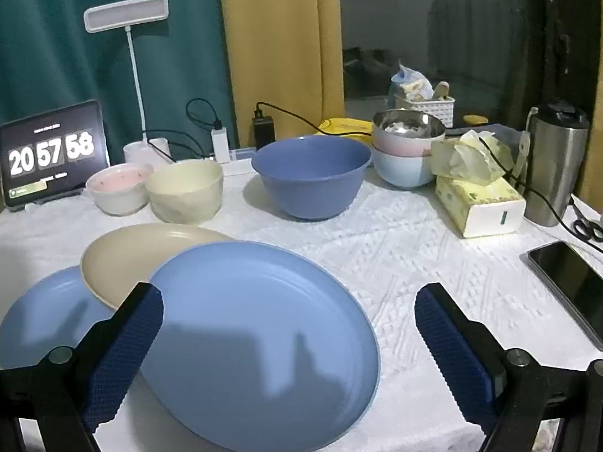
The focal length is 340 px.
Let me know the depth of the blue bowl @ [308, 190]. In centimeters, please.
41.1 centimeters
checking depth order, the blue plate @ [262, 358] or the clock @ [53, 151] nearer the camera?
The blue plate
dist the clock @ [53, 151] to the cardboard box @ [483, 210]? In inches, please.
29.2 inches
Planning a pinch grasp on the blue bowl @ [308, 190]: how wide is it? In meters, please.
0.128 meters
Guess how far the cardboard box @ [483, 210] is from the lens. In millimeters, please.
368 millimeters
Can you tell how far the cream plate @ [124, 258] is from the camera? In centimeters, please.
35.4 centimeters
